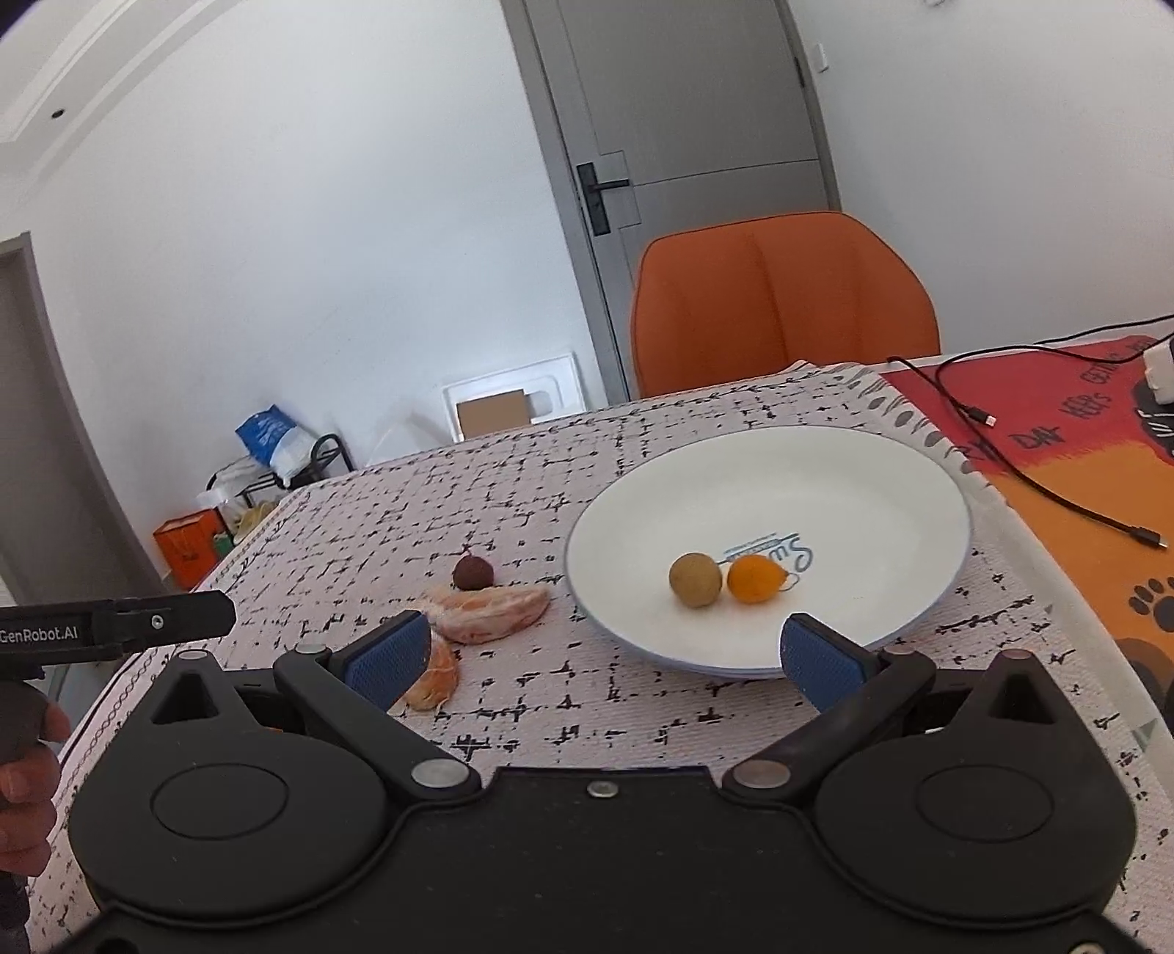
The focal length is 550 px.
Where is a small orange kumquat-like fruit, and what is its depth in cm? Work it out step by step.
Position in the image: (756, 579)
Edge pixels: (734, 598), (772, 560)
Size in the image = sqrt((772 - 734)^2 + (598 - 560)^2) = 54 px
Real size: about 2.6 cm
Distance from the camera = focal length * real size / size in the image = 550 * 2.6 / 54 = 26.5 cm
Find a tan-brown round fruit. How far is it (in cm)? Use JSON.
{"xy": [694, 579], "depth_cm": 25.8}
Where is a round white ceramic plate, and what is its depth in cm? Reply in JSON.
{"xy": [916, 470], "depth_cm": 26.8}
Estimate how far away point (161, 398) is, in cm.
183.0
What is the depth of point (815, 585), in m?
0.26
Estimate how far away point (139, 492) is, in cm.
205.2
